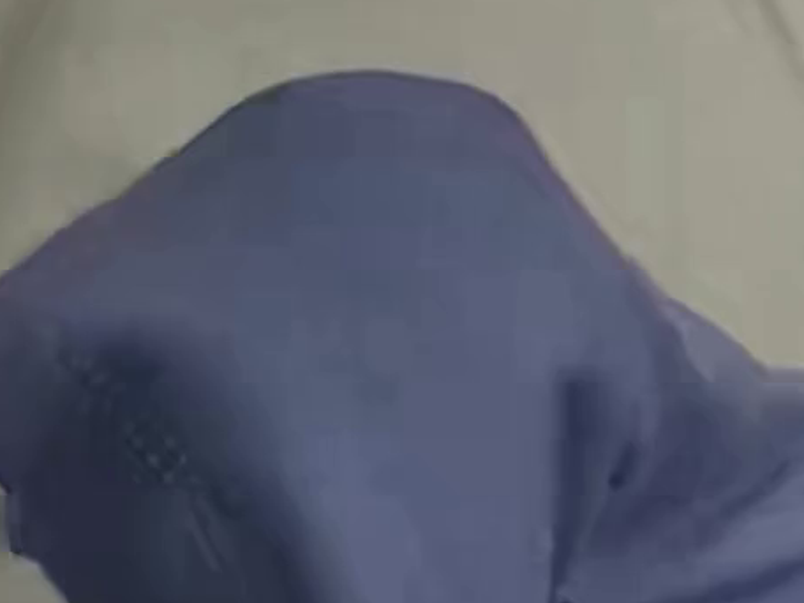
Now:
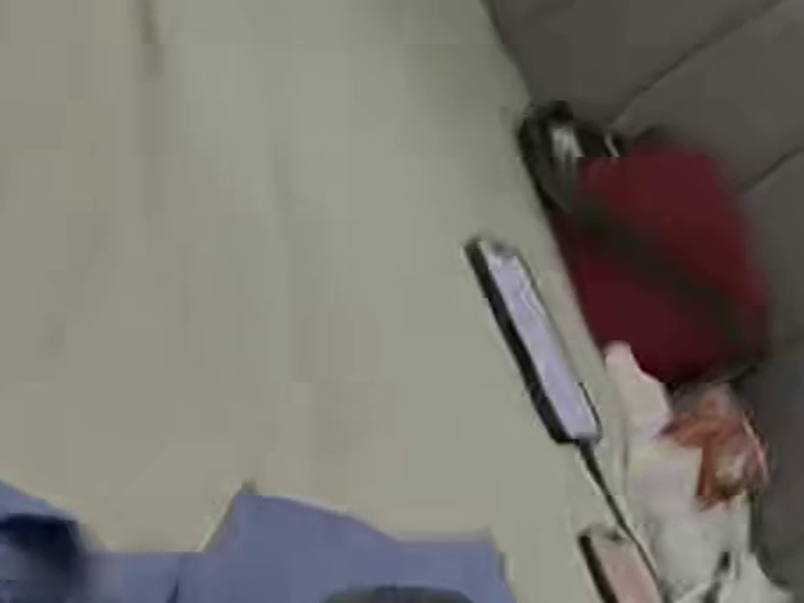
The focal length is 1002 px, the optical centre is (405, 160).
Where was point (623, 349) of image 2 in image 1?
out of view
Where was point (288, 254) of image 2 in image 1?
out of view
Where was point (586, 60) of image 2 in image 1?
out of view
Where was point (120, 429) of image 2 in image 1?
out of view
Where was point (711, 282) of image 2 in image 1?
out of view
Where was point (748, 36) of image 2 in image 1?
out of view
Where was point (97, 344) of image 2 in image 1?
out of view
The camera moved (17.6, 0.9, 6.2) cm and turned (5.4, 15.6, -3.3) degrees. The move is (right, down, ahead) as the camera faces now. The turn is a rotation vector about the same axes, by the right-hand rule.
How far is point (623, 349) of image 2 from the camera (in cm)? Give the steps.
In image 1: out of view, so can't triangulate
Depth ≈ 82.9 cm
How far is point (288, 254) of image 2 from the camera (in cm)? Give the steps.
In image 1: out of view, so can't triangulate
Depth ≈ 50.4 cm
